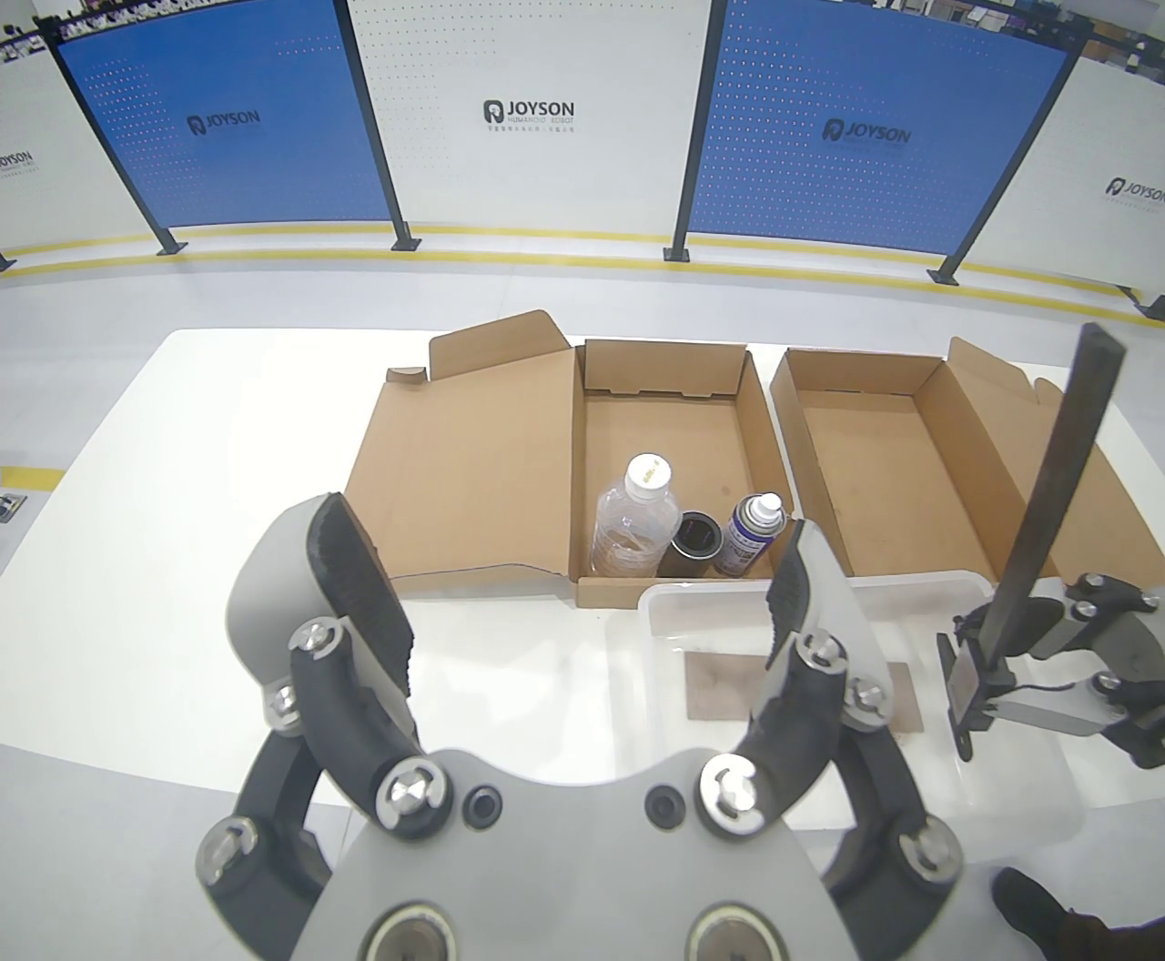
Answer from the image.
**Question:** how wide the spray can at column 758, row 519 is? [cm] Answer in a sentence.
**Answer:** It's about 4.0cm across.

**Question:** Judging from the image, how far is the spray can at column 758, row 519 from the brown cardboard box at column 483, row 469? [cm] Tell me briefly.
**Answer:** Somewhere around 28.0cm.

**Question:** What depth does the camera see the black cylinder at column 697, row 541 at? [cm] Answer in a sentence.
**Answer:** The black cylinder at column 697, row 541 sits about 40.6cm away.

